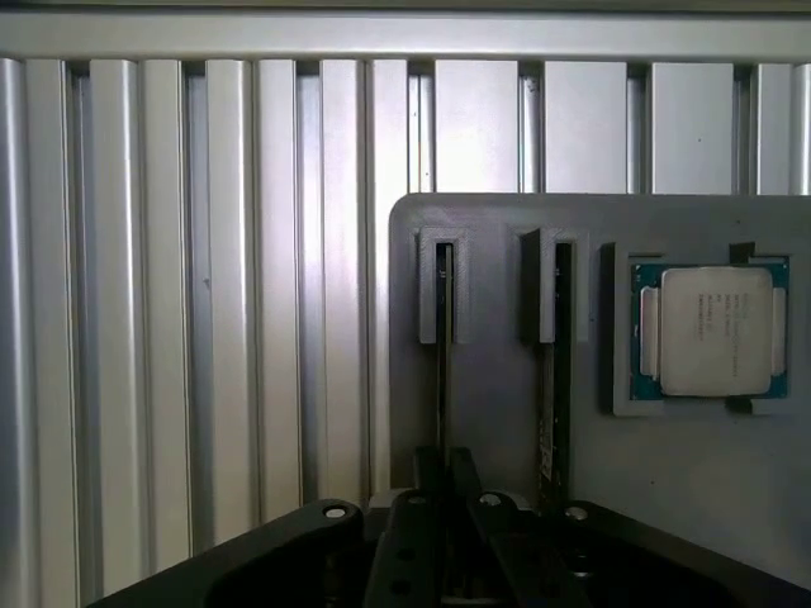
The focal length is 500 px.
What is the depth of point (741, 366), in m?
0.16
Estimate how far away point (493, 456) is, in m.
0.17
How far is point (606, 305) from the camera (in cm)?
16.8
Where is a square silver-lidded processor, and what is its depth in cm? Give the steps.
Position in the image: (716, 307)
Edge pixels: (716, 266), (716, 395)
Size in pixels = 395 - 266 = 129 px
Physical size ≈ 4.2 cm
Depth = focal length * physical size / size in pixels = 500 * 4.2 / 129 = 16.3 cm
